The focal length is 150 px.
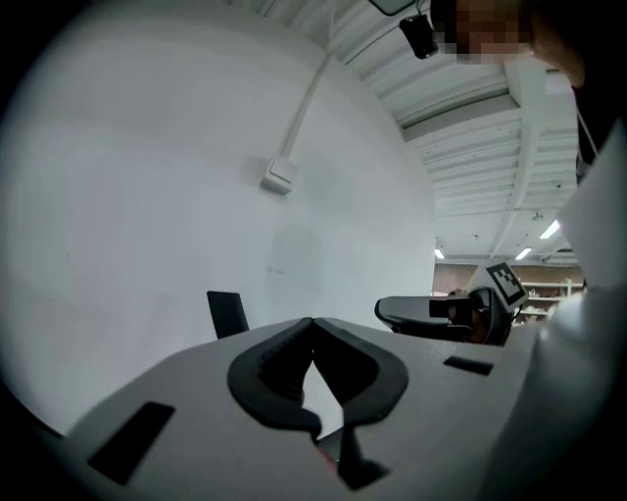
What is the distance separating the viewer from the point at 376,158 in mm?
762

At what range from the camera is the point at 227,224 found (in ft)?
1.130

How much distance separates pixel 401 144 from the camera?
3.533 ft

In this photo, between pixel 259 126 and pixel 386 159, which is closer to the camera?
pixel 259 126

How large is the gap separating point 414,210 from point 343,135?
3.113 ft

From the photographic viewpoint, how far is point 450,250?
4.409 meters

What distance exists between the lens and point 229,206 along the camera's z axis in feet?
1.135

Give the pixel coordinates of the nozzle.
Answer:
(226, 313)

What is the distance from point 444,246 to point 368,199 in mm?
5497

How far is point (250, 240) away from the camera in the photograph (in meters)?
0.379

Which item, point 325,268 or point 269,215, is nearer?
point 269,215

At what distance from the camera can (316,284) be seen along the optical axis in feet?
1.656

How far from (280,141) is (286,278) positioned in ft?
1.468

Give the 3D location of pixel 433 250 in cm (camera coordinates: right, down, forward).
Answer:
(154.1, 2.7, 159.0)

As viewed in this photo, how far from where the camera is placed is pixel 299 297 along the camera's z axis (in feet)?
1.522

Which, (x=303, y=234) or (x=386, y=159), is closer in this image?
(x=303, y=234)

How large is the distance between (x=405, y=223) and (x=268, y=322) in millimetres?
1065

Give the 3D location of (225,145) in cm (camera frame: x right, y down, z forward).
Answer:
(-24.4, -29.0, 32.7)
